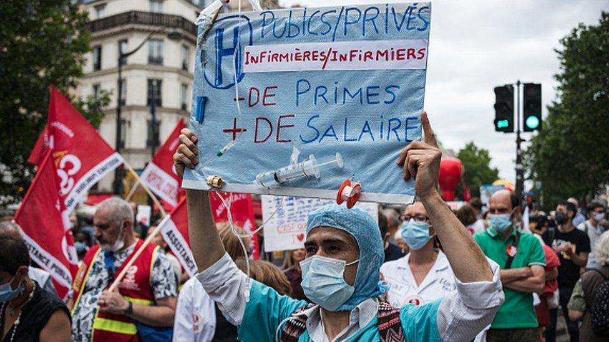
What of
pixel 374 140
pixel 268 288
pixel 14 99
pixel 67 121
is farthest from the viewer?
pixel 14 99

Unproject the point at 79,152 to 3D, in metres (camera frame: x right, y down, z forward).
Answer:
(-2.33, -0.19, 6.34)

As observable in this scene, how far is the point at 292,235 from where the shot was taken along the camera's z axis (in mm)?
5816

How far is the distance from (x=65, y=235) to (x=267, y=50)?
3.79m

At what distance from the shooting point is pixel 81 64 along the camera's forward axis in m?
18.9

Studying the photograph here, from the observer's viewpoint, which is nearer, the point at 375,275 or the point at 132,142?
the point at 375,275

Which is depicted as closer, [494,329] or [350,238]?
[350,238]

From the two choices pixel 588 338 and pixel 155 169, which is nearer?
pixel 588 338

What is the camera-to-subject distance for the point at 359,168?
2291mm

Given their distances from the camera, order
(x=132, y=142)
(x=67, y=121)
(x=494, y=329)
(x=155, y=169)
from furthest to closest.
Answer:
(x=132, y=142)
(x=155, y=169)
(x=67, y=121)
(x=494, y=329)

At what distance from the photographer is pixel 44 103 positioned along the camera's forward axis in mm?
17453

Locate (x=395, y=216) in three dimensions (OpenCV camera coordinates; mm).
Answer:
(1227, 616, 8281)

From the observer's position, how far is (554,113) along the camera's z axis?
36.9 metres

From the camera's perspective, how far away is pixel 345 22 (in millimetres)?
2402

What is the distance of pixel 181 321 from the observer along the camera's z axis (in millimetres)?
3990

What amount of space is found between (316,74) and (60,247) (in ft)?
12.9

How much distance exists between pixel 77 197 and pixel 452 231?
4.86 m

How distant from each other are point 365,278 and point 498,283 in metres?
0.56

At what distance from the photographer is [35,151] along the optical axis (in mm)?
8523

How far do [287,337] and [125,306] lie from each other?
2.35 m

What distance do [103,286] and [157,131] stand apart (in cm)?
4169

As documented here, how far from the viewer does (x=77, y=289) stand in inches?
197

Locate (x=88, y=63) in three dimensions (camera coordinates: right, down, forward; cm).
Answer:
(-1626, -807, 4609)
